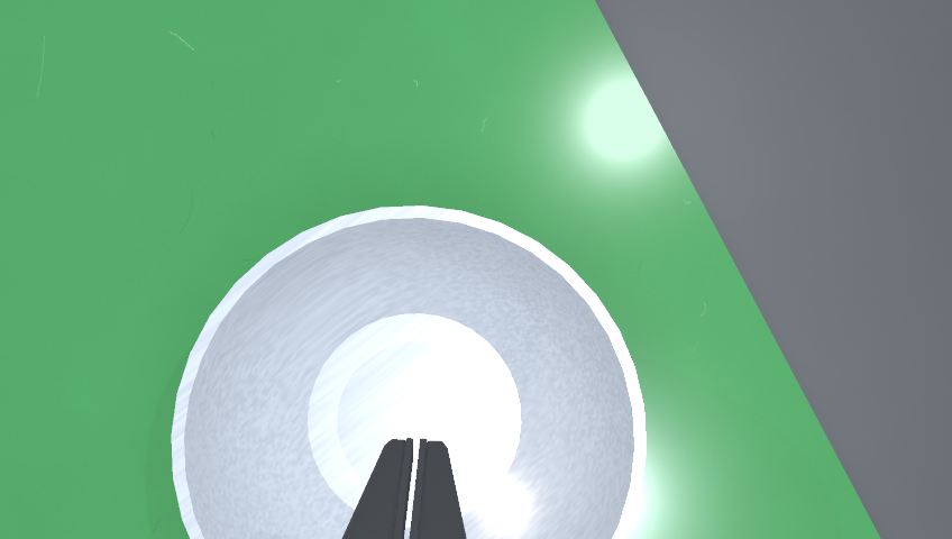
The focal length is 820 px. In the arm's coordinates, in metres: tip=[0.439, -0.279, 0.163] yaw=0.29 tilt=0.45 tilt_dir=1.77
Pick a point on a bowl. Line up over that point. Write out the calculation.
Bowl: at (403, 366)
Spot straight below the gripper: (421, 382)
Gap right in the picture ≈ -0.006 m
Gap up in the picture ≈ 0.005 m
Picture right, in the arm's axes = (cos(yaw), sin(yaw)) = (cos(0.29), sin(0.29)) = (0.958, 0.286)
Picture up, in the arm's axes = (-sin(yaw), cos(yaw)) = (-0.286, 0.958)
Move = gap right · picture right + gap up · picture up = -0.006 · (0.958, 0.286) + 0.005 · (-0.286, 0.958) = (-0.007, 0.003) m
Target = tip + move = (0.439, -0.279) + (-0.007, 0.003) = (0.432, -0.276) m
Length of the move = √((-0.007)² + 0.003²) = 0.008 m
Lined up before moving (within 0.02 m)? 0.008 < 0.02, so yes
